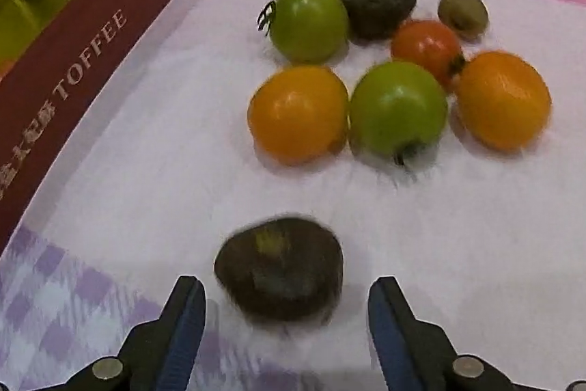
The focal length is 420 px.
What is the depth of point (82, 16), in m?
0.174
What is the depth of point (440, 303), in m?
0.129
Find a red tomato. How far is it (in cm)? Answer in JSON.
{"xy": [427, 46], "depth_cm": 16.0}
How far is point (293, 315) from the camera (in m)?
0.113
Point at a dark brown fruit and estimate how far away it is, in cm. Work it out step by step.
Location: (280, 278)
Edges: (214, 269), (343, 269)
Span in pixels = 343 - 214 = 129 px
Real span ≈ 3.8 cm
Distance = focal length × real span / span in pixels = 420 × 3.8 / 129 = 12.4 cm
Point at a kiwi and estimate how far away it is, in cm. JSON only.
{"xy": [463, 11], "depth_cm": 17.8}
